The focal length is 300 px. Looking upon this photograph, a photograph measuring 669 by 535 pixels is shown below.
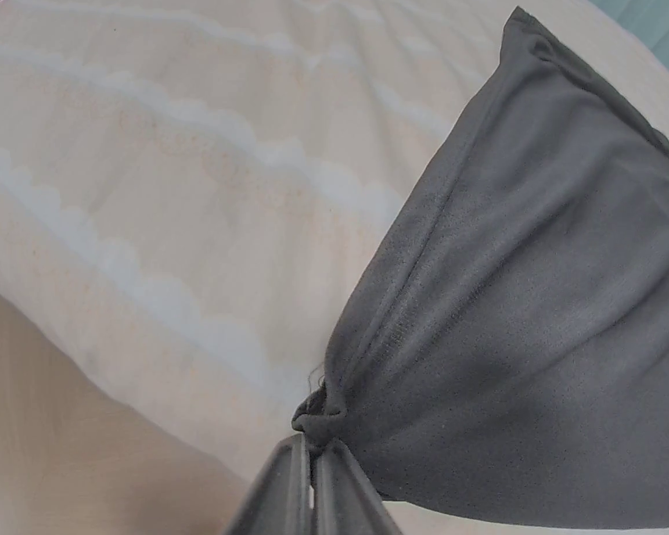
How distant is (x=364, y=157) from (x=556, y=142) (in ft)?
0.413

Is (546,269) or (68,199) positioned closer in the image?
(68,199)

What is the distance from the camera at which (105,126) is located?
0.389 ft

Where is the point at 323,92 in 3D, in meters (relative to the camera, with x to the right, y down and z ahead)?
(-0.005, -0.092, 0.146)

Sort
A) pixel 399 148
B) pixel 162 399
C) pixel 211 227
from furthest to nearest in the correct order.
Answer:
pixel 399 148, pixel 211 227, pixel 162 399

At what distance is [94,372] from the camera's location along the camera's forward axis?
0.088 meters

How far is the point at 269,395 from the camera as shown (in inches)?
3.59

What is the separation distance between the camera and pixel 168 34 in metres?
0.154

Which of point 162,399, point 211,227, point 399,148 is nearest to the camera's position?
point 162,399

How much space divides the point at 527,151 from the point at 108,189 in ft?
0.678

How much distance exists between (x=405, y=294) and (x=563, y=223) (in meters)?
0.102

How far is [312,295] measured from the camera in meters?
0.105

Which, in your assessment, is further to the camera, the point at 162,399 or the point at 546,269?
the point at 546,269

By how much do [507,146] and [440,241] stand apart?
0.078m

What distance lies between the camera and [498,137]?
0.481ft

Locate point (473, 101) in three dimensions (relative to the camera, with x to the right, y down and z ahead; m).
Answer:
(0.083, -0.098, 0.159)

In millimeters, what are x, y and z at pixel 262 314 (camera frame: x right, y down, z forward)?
(-24, 16, 100)

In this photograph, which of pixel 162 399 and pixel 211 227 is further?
pixel 211 227

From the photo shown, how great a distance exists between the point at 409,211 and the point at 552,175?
0.309 feet

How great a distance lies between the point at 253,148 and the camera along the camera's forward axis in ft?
0.410

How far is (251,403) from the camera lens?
9.0 cm

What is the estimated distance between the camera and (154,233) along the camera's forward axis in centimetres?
10.4

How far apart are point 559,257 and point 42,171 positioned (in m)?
0.256
